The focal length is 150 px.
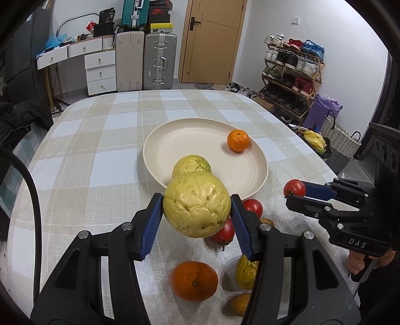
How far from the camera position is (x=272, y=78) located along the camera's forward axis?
1705mm

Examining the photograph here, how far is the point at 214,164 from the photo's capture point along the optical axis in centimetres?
29.2

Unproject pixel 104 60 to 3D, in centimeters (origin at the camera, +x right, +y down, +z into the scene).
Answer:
(-116.1, -121.9, 140.2)

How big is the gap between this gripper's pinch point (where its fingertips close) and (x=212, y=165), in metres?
0.17

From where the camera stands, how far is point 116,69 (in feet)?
5.13

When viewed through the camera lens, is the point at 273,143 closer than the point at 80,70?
Yes

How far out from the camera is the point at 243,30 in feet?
7.00

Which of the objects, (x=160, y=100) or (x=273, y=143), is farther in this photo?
(x=160, y=100)

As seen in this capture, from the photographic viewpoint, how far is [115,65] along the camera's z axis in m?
1.52

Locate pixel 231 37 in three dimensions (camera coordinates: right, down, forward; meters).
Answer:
(0.682, -2.282, 2.222)

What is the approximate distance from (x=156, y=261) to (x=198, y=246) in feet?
0.18

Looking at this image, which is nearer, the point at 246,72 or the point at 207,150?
the point at 207,150

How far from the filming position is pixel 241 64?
2.58 meters

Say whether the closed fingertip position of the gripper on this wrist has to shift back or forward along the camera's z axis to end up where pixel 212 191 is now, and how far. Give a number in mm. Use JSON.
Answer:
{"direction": "back", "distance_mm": 31}

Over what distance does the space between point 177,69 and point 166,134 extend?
259.9cm

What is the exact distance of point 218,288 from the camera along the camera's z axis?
0.433 feet

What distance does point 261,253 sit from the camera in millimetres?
56

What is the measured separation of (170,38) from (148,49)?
32.2cm

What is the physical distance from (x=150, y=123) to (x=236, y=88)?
253.2 centimetres

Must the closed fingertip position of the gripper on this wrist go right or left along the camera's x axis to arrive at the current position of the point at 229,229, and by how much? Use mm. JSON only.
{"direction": "right", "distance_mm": 40}

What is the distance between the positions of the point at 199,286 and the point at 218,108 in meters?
0.51

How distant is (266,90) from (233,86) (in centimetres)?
80.4

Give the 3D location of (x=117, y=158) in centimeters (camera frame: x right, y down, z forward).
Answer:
(-15.2, 0.3, 27.1)

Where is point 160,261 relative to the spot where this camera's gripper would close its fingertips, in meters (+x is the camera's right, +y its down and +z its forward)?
(-0.043, 0.092, 0.021)

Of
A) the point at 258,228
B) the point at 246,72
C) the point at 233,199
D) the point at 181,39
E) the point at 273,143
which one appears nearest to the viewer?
the point at 258,228

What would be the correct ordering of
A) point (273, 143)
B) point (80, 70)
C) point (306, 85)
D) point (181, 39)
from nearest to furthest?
point (273, 143), point (306, 85), point (80, 70), point (181, 39)

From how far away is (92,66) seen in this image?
1.38 m
